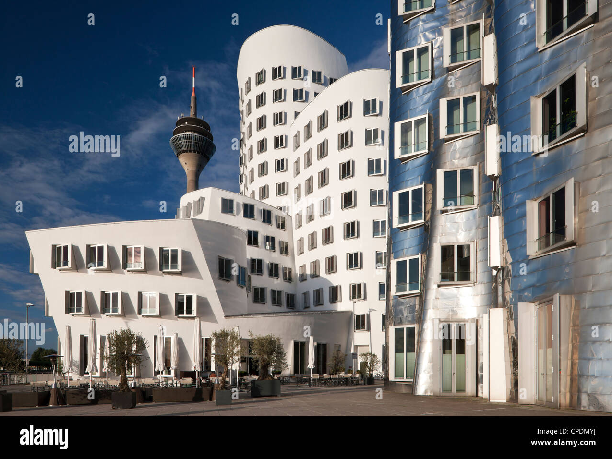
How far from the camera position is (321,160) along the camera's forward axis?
56.9 m

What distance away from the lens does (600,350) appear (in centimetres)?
1474

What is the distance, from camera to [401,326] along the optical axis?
88.3ft

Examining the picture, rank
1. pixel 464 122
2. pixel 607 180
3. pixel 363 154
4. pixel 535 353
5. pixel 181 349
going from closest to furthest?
1. pixel 607 180
2. pixel 535 353
3. pixel 464 122
4. pixel 181 349
5. pixel 363 154

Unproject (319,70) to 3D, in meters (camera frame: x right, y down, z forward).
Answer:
(1.61, -19.11, 70.18)

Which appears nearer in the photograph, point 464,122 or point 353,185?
point 464,122

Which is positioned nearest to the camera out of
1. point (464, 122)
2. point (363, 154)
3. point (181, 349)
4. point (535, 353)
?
point (535, 353)

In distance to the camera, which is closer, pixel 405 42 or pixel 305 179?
pixel 405 42

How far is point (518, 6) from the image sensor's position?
20.1 metres

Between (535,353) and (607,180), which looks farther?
(535,353)

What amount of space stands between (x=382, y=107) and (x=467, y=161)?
92.1 feet

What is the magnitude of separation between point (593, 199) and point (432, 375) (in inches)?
442

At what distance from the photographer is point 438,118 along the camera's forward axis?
2619cm

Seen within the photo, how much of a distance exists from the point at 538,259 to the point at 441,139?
9041 mm

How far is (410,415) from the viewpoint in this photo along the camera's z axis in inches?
616

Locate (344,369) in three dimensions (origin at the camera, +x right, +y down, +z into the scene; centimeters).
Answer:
(305, 1099, 4590)

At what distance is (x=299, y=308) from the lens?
60.3 m

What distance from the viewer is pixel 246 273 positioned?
49.5 m

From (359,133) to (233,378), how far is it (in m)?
26.4

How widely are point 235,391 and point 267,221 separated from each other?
37.8m

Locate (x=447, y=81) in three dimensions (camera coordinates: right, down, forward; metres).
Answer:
(6.30, -6.57, 26.00)

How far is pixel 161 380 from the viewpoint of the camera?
34.1 meters

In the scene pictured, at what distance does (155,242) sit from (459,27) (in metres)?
27.4
